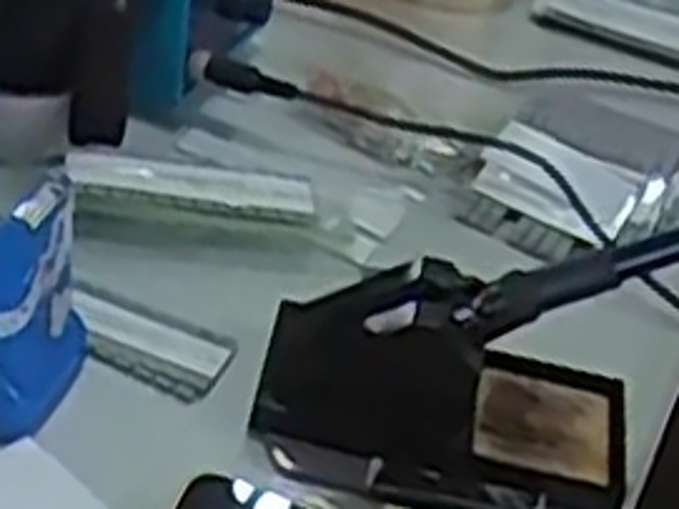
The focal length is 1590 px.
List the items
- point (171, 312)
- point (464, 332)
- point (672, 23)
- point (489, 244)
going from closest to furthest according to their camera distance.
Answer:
point (464, 332), point (171, 312), point (489, 244), point (672, 23)

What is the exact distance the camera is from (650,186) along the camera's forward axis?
893mm

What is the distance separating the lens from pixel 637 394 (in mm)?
852

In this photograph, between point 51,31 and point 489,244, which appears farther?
point 489,244

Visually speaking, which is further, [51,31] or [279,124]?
[279,124]

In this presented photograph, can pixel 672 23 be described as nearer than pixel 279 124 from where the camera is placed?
No

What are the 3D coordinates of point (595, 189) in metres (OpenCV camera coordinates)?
(0.136, -0.035, 0.870)

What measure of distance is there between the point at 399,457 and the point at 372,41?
36.0 cm

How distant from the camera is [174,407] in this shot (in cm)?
70.2

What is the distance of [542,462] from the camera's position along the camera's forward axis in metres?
0.705

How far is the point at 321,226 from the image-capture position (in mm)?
800

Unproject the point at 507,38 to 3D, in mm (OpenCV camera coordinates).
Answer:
(105, -136, 1022)

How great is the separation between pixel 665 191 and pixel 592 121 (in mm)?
73

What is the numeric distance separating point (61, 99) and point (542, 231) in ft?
0.863

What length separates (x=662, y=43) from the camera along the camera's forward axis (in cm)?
105.1

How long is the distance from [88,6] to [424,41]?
11.77 inches

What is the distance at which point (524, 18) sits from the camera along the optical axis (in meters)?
1.022

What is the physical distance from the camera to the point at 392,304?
0.693 metres

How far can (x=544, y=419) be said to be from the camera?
72.8 centimetres

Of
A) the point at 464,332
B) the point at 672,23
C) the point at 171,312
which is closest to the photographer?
the point at 464,332

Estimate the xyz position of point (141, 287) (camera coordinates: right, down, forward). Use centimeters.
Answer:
(-9.4, 1.6, 75.5)

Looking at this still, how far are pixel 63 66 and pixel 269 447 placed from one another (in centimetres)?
22.7

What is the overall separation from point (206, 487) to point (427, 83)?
0.378 metres
